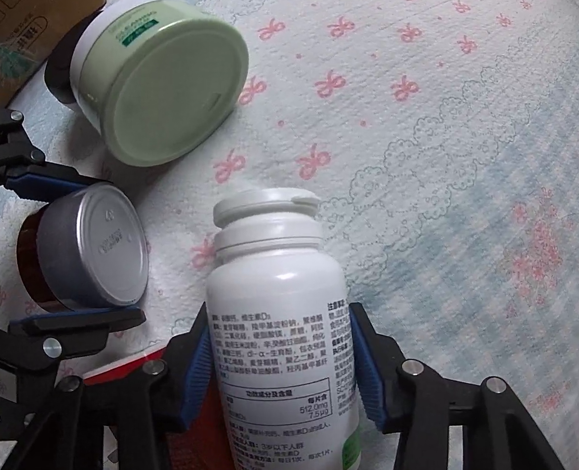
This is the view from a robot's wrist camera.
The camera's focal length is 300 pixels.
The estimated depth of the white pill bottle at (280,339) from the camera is three inches.
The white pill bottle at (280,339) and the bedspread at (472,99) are six inches apart.
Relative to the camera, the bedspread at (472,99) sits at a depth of five inches.
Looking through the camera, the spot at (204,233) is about five inches away.
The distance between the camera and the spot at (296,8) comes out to five inches.
